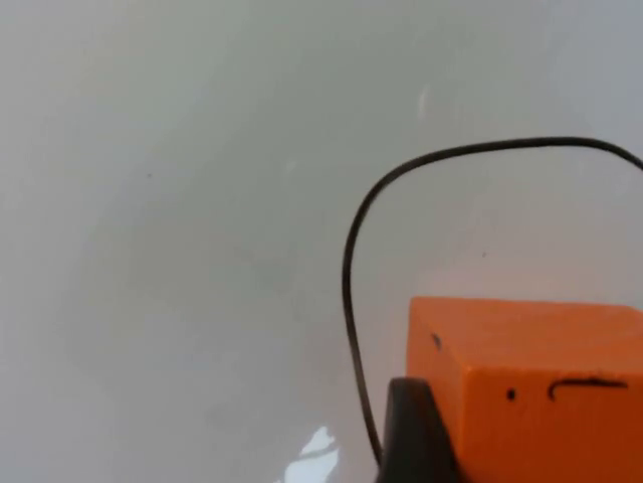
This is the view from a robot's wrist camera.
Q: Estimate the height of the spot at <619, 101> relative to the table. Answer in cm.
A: 0.0
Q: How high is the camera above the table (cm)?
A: 13.7
